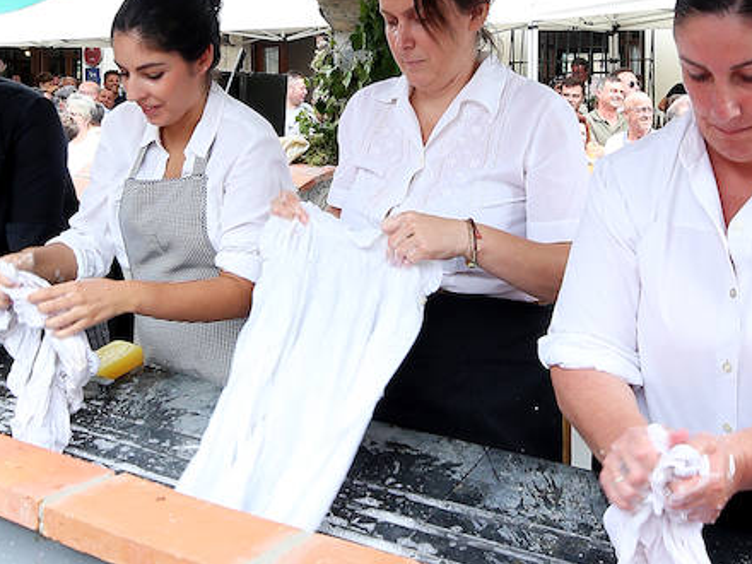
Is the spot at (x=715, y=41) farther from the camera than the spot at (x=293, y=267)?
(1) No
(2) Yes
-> 1
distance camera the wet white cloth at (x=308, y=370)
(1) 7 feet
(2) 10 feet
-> 1
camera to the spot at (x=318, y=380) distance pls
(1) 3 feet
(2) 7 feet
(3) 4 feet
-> 2
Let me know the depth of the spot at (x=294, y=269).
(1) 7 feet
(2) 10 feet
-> 1
